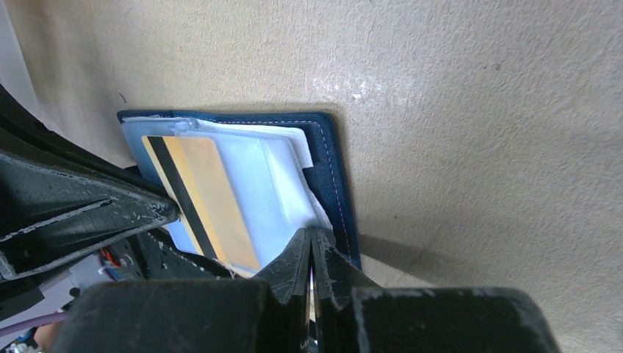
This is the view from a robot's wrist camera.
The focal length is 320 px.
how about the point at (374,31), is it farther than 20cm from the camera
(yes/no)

no

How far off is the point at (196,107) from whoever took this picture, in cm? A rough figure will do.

16cm

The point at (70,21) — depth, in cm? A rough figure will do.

18cm

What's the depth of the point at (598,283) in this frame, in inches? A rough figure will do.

4in

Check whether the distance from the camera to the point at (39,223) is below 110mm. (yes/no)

no

